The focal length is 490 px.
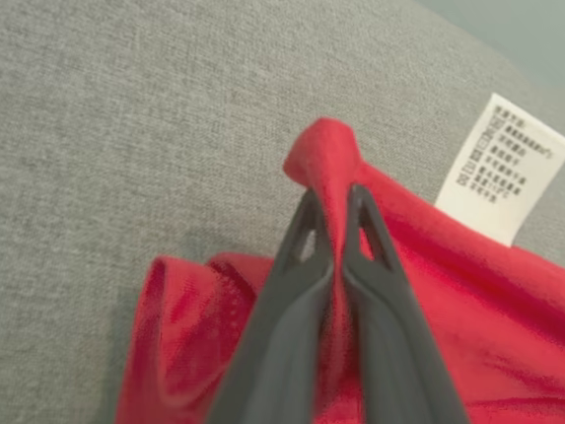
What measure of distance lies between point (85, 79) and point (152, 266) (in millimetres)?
58

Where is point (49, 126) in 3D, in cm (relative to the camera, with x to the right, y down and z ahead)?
(-6.1, -2.3, 12.9)

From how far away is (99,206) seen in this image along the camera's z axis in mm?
127

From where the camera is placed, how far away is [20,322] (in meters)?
0.110

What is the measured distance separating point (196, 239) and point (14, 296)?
0.045m

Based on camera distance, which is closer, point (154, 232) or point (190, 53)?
point (154, 232)

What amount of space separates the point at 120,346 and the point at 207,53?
0.329 ft

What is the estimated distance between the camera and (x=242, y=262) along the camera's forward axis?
13.7cm

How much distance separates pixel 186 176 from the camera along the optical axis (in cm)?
14.4

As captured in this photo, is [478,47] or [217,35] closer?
[217,35]

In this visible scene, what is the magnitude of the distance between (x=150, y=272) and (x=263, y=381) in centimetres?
7.0

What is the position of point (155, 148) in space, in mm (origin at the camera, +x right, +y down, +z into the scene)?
(-37, -19, 142)

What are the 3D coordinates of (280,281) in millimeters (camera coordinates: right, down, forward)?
(0, 11, 80)

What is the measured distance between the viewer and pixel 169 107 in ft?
0.492

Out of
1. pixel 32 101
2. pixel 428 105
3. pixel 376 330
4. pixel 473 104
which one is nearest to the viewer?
pixel 376 330

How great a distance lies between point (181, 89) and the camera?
6.11 inches

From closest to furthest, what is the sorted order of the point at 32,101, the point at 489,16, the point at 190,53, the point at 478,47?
the point at 32,101, the point at 190,53, the point at 478,47, the point at 489,16

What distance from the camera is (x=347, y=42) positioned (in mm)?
217

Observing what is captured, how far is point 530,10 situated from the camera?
25.32 inches

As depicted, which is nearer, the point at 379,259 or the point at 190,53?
the point at 379,259

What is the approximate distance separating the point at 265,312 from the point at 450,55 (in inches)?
10.00

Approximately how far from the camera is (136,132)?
0.141 meters
